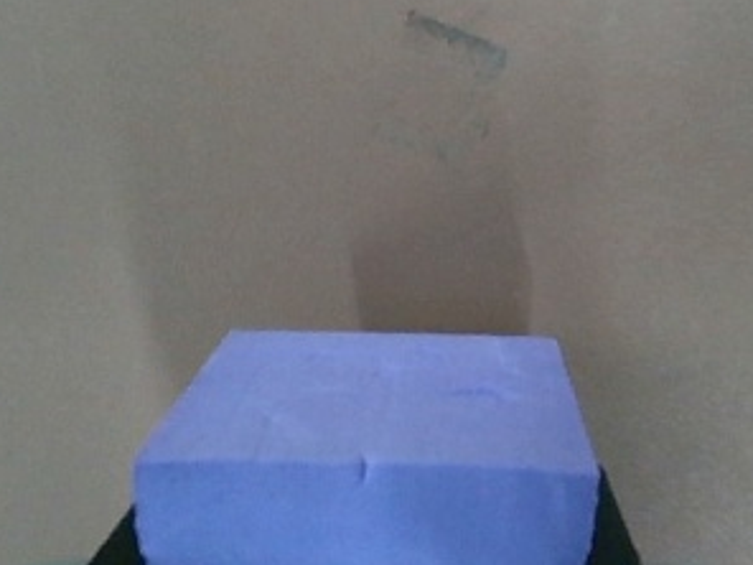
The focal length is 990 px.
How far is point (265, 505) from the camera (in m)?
0.123
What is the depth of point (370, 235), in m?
0.192
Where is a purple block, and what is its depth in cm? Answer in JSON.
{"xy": [365, 505], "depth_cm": 12.2}
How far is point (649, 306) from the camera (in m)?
0.190
